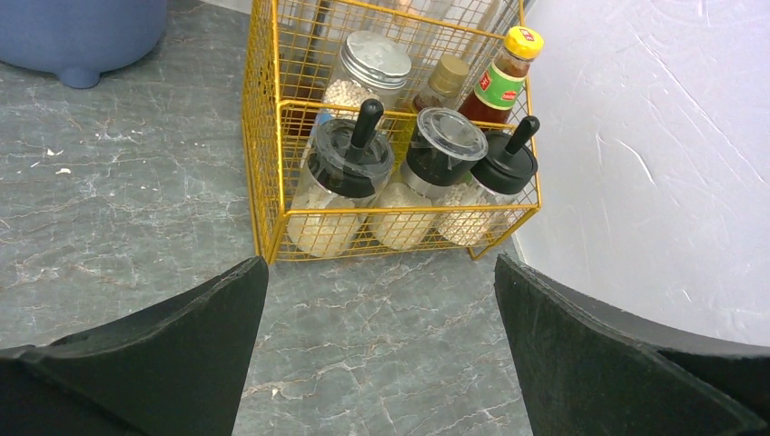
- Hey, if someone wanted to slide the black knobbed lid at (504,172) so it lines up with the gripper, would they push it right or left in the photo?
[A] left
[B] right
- [A]
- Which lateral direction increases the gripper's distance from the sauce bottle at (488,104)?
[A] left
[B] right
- [A]
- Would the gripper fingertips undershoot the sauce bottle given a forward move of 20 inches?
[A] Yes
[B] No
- [B]
